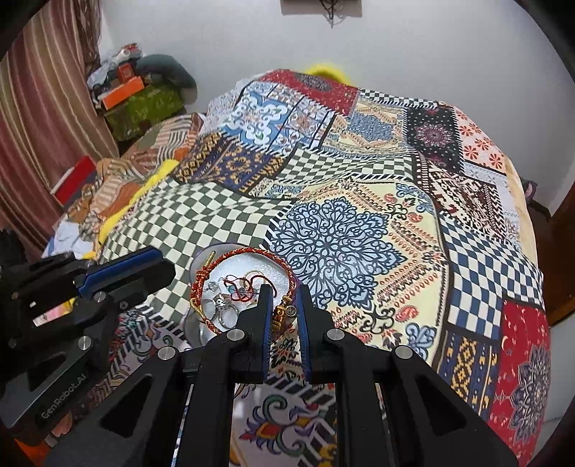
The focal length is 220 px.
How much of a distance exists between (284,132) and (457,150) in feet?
1.267

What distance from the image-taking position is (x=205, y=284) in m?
0.183

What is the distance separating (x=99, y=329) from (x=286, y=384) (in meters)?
0.116

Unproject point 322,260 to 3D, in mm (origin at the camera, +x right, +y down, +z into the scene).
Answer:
(38, 20, 194)

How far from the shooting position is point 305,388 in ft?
0.382

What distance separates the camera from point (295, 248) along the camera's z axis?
0.208 metres

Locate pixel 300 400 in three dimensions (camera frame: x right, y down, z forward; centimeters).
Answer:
(1.3, 10.2, 11.1)

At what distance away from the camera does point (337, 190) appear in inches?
9.87

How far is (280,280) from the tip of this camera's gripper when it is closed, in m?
0.038

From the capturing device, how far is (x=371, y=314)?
0.147m

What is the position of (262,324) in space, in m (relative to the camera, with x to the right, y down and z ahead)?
(-0.007, 0.036, 0.086)

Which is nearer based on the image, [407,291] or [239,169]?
[407,291]

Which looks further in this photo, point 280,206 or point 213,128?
point 213,128

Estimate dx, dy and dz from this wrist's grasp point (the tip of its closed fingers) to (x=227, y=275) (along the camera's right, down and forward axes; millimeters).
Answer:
(-45, -4, 54)

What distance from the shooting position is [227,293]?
0.174 meters

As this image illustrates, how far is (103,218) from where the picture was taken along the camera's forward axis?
0.507m

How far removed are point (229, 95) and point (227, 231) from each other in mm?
384

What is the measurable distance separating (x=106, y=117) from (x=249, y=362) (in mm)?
1766

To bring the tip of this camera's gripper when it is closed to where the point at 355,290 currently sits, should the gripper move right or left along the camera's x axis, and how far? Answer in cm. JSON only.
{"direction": "right", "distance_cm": 6.0}

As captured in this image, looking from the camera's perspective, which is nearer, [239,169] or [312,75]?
[239,169]

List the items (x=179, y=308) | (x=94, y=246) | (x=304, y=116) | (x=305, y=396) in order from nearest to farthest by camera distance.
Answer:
(x=305, y=396)
(x=179, y=308)
(x=304, y=116)
(x=94, y=246)

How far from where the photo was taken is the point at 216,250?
7.67 inches

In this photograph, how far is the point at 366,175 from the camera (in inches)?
10.46

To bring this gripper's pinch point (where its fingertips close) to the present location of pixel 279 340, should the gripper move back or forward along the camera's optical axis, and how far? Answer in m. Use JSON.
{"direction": "forward", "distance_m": 0.037}

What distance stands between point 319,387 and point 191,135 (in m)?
0.904

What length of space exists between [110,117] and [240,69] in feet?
3.111

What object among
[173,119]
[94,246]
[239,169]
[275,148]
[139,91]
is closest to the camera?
[239,169]
